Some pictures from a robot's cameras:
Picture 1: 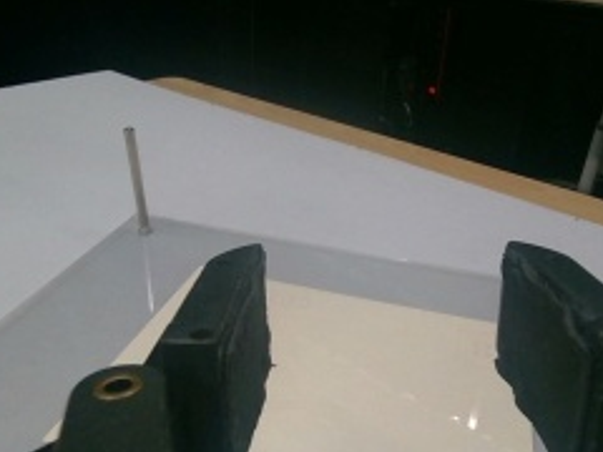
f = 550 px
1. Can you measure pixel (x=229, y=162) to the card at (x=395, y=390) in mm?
My estimate is 284 mm.
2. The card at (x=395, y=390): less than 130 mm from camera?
no
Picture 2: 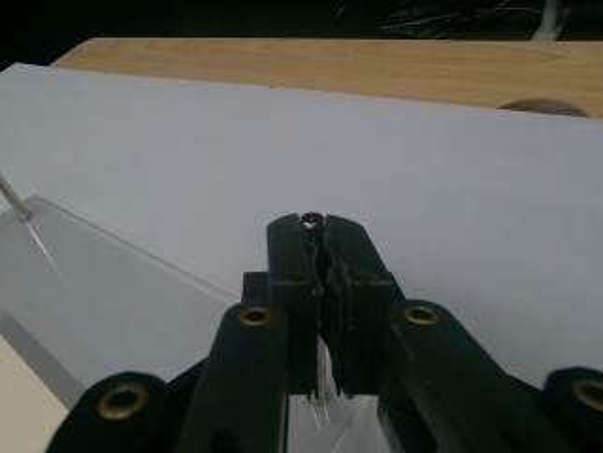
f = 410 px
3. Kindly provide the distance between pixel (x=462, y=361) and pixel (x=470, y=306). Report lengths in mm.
roughly 90 mm
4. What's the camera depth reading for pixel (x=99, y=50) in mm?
It's roughly 479 mm from the lens.
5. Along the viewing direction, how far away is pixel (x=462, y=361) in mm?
Somewhere near 61 mm.
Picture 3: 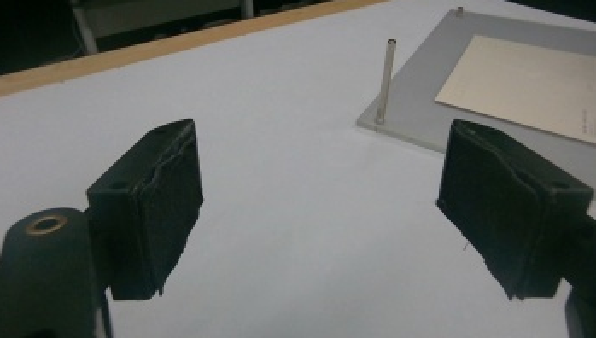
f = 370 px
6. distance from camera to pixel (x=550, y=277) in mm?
Looks like 79 mm.
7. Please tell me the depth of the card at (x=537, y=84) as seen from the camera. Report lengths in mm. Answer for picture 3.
357 mm.
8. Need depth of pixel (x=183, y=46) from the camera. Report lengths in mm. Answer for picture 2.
Estimated at 415 mm.
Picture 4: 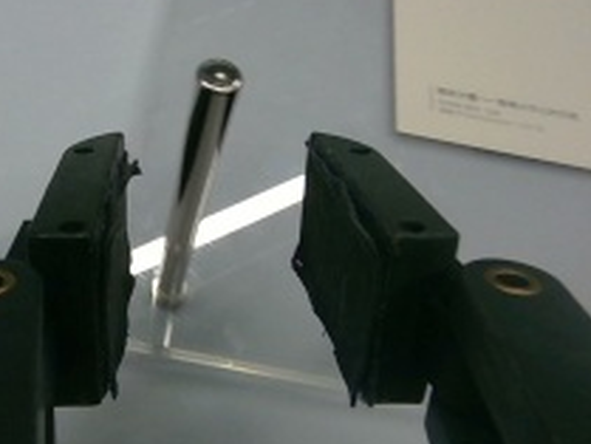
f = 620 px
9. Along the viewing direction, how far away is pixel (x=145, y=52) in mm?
Pixel (x=145, y=52) sits about 167 mm away.
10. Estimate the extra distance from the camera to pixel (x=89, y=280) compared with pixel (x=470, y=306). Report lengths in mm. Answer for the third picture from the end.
It's 54 mm farther away.
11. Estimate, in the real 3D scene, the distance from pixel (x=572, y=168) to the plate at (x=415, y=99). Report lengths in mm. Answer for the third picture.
About 129 mm, straight-line.
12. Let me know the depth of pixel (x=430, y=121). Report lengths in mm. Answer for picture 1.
Approximately 2119 mm.
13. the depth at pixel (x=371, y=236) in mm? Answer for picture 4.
I'd say 85 mm.
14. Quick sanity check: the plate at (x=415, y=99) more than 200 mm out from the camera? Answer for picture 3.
yes
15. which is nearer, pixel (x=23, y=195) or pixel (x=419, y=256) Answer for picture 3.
Pixel (x=419, y=256) is closer.
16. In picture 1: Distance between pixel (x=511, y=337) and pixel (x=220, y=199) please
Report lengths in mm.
Roughly 330 mm.
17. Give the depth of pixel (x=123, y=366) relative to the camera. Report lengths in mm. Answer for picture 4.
Looks like 121 mm.
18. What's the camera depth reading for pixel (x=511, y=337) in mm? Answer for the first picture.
It's 94 mm away.
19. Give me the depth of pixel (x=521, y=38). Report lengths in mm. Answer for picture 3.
Roughly 450 mm.
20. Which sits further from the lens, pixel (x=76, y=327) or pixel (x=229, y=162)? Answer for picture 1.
Pixel (x=229, y=162) sits farther back.
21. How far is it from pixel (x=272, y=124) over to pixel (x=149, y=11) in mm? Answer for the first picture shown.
Close to 817 mm.
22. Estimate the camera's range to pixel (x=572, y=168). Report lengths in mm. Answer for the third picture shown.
Somewhere near 258 mm.
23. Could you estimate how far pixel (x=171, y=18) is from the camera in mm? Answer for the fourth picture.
About 176 mm from the camera.
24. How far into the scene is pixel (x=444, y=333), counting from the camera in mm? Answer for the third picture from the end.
The camera is 68 mm from pixel (x=444, y=333).
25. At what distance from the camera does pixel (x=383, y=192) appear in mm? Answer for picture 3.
Somewhere near 239 mm.
